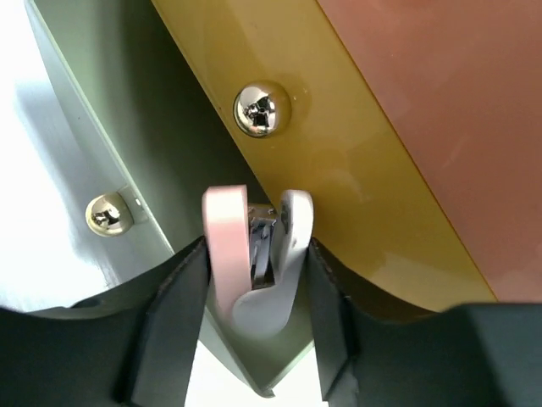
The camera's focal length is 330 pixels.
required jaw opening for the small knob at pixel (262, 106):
2 centimetres.
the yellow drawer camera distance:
12 centimetres.
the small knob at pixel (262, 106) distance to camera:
13 centimetres.
